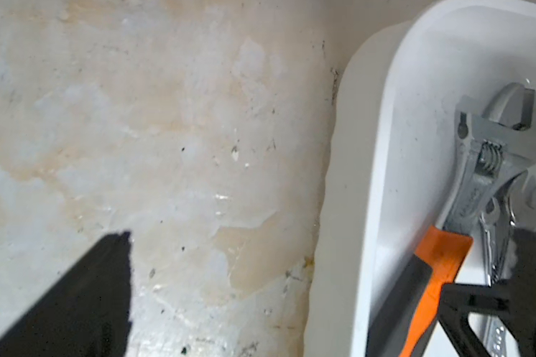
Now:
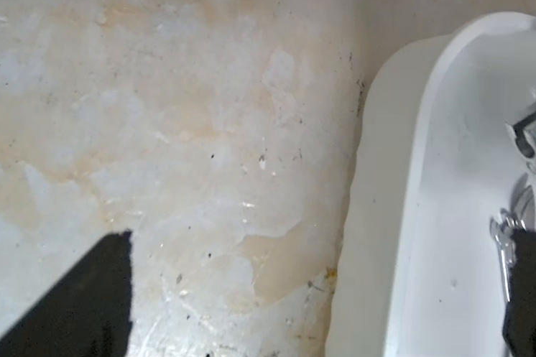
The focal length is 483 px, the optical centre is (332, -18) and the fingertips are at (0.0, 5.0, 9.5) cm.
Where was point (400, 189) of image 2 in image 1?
[366, 177]
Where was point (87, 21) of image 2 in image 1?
[49, 18]
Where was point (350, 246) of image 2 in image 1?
[326, 235]
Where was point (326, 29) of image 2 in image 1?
[296, 18]
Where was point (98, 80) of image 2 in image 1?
[62, 76]
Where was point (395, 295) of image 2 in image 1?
[363, 282]
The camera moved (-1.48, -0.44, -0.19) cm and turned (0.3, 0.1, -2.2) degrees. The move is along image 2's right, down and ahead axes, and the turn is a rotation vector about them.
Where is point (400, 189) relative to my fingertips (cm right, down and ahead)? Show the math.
Match in image 1: (366, 177)
Lens distortion: small
Without the rotation = (366, 177) rotated by (-0.3, -0.1, 2.2) degrees = (358, 181)
Parallax in x = 358 - 400 = -42 px
Pixels from centre = 358 - 332 = 26 px
Depth = (focal length * move right - pixels from centre * move ahead) / parallax = (483 * (-1.48) - 26 * (-0.19)) / (-42) = (-714.84 - (-4.94)) / (-42) = -709.9 / (-42) = 16.9 cm
Right of the camera ≈ 2.4 cm
Down from the camera ≈ 6.8 cm
From the fingertips = (right, down, depth) - fingertips = (2.4, 6.8, 16.9) - (0.0, 5.0, 9.5) = (2.4, 1.8, 7.4) cm
Would closing now pinch that exact spot? no
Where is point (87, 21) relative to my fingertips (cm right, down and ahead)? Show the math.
Match in image 1: (49, 18)
Lens distortion: small
Without the rotation = (49, 18) rotated by (-0.3, -0.1, 2.2) degrees = (47, 10)
Parallax in x = 47 - 87 = -40 px
Pixels from centre = 47 - 332 = -285 px
Depth = (focal length * move right - pixels from centre * move ahead) / parallax = (483 * (-1.48) - (-285) * (-0.19)) / (-40) = (-714.84 - 54.15) / (-40) = -768.99 / (-40) = 19.2 cm
Right of the camera ≈ -9.7 cm
Down from the camera ≈ 1.4 cm
From the fingertips = (right, down, depth) - fingertips = (-9.7, 1.4, 19.2) - (0.0, 5.0, 9.5) = (-9.7, -3.6, 9.7) cm
Would closing now pinch that exact spot? no
